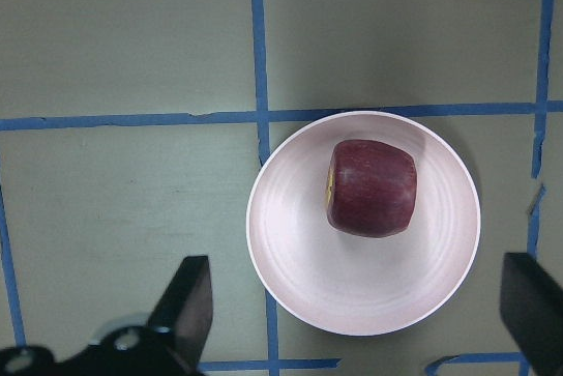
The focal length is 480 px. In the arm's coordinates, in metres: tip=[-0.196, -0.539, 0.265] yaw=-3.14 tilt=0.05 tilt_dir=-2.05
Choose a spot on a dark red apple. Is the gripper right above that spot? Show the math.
Dark red apple: at (372, 175)
Where the gripper would land: (335, 158)
Offset right in the picture ≈ 0.026 m
Offset up in the picture ≈ -0.011 m
Picture right, in the arm's axes = (cos(yaw), sin(yaw)) = (cos(-3.14), sin(-3.14)) = (-1.000, -0.002)
Picture up, in the arm's axes = (-sin(yaw), cos(yaw)) = (0.002, -1.000)
Move = offset right × picture right + offset up × picture up = 0.026 × (-1.000, -0.002) + (-0.011) × (0.002, -1.000) = (-0.026, 0.011) m
Goal = tip + move = (-0.196, -0.539) + (-0.026, 0.011) = (-0.222, -0.528) m
Length of the move = √((-0.026)² + 0.011²) = 0.028 m
Lined up (within 0.02 m)? 0.028 ≥ 0.02, so no
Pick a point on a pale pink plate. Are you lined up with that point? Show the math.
Pale pink plate: at (347, 284)
Where the gripper would land: (335, 158)
Offset right in the picture ≈ 0.011 m
Offset up in the picture ≈ -0.127 m
Picture right, in the arm's axes = (cos(yaw), sin(yaw)) = (cos(-3.14), sin(-3.14)) = (-1.000, -0.002)
Picture up, in the arm's axes = (-sin(yaw), cos(yaw)) = (0.002, -1.000)
Move = offset right × picture right + offset up × picture up = 0.011 × (-1.000, -0.002) + (-0.127) × (0.002, -1.000) = (-0.011, 0.127) m
Goal = tip + move = (-0.196, -0.539) + (-0.011, 0.127) = (-0.207, -0.412) m
Length of the move = √((-0.011)² + 0.127²) = 0.127 m
Lined up (within 0.02 m)? 0.127 ≥ 0.02, so no
